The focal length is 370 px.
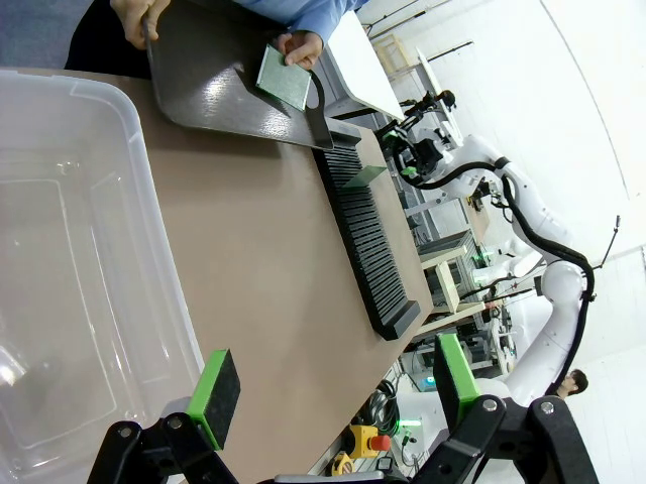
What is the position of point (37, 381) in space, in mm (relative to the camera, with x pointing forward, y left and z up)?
(229, 243, -114)

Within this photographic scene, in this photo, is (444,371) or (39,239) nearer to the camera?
(444,371)

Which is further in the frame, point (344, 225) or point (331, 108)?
point (331, 108)

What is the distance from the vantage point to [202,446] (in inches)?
3.35

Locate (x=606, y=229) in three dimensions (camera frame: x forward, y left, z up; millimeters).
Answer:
(2948, -2897, 185)

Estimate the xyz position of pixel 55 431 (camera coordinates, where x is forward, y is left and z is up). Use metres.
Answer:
(0.225, 0.230, -0.158)

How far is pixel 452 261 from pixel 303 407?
7.745ft

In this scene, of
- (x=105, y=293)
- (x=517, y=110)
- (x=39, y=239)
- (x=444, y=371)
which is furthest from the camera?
(x=517, y=110)

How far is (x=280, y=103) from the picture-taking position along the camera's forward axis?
0.61 m

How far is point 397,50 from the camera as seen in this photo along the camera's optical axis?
11.904 ft

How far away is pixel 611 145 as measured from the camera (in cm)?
276.9

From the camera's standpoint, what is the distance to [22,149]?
26.1cm

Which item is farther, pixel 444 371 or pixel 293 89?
pixel 293 89

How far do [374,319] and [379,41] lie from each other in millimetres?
3913

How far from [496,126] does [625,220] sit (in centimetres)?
170.6

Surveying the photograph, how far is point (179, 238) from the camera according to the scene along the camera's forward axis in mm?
410

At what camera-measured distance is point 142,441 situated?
8.8cm

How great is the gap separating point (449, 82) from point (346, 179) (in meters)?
3.38

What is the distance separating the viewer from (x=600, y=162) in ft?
9.42

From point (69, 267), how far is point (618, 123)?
13.830ft

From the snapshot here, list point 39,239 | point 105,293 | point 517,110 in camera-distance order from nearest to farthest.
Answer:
1. point 39,239
2. point 105,293
3. point 517,110

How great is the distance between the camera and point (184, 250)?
412mm

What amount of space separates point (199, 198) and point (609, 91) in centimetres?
407.8
